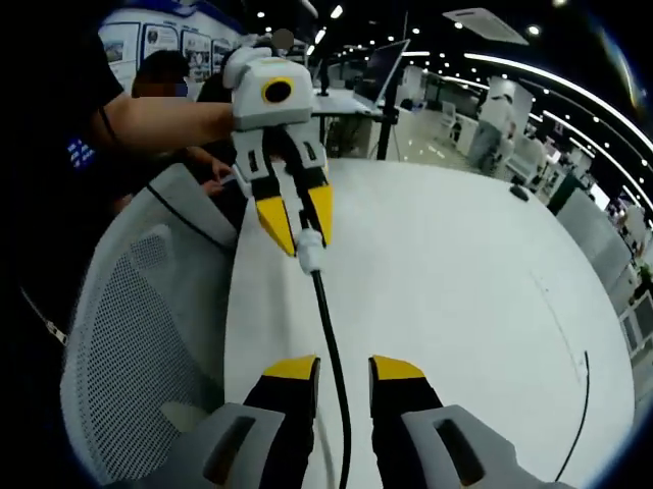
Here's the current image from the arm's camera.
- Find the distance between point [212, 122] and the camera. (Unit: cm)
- 22.2 cm, roughly.
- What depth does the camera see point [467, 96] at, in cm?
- The camera is 351.0 cm from point [467, 96].
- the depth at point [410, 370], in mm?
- About 81 mm from the camera.
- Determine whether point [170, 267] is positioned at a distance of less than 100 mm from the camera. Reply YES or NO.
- NO.
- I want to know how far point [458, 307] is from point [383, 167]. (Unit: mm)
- Straight line: 456 mm.
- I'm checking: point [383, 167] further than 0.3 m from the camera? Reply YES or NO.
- YES.
